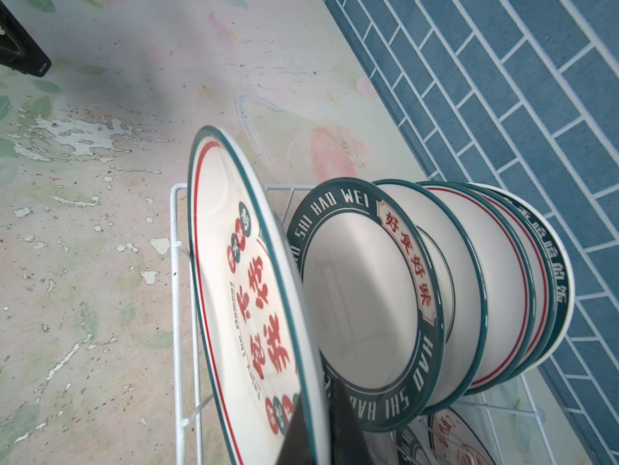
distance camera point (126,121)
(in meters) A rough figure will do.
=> Somewhere near 0.35 meters.
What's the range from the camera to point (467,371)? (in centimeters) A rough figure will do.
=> That's 18 centimeters.
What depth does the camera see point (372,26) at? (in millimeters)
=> Point (372,26) sits about 553 millimeters away.
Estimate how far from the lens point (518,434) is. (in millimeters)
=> Maybe 371 millimeters.
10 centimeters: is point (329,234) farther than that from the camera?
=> yes
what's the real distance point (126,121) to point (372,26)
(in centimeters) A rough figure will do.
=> Roughly 49 centimeters.
